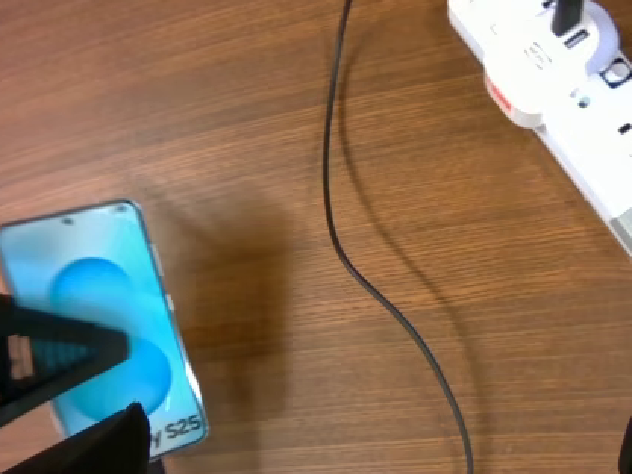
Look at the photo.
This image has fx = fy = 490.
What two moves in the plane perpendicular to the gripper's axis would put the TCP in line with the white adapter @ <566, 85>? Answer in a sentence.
Shift 97 mm to the right and 45 mm up.
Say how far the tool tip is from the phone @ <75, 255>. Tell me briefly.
225 mm.
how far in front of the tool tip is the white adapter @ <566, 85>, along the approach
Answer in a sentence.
The white adapter @ <566, 85> is 208 mm ahead.
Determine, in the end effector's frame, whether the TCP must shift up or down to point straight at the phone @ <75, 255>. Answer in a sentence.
To aim directly at the phone @ <75, 255>, the end effector must shift, in its own frame, down.
